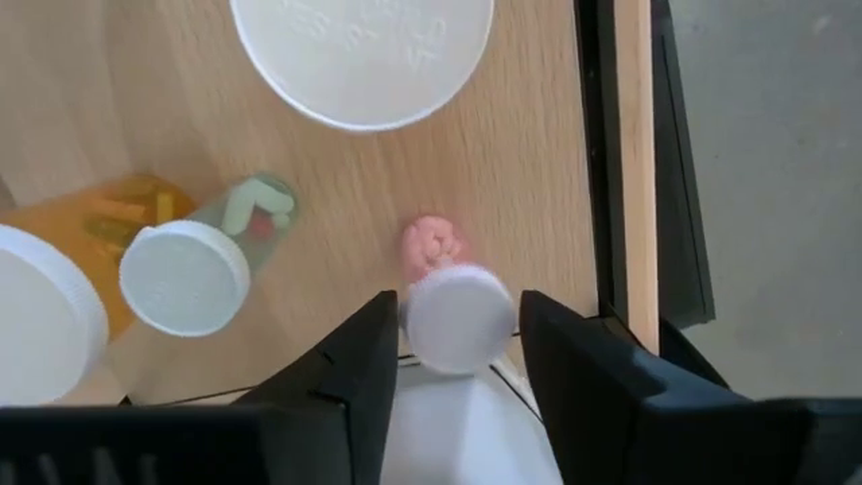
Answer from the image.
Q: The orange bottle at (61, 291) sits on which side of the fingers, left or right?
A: left
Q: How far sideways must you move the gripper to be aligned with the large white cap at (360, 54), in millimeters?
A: left 23 mm
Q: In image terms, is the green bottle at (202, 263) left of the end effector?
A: yes
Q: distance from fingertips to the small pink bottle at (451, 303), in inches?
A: about 0.4 in
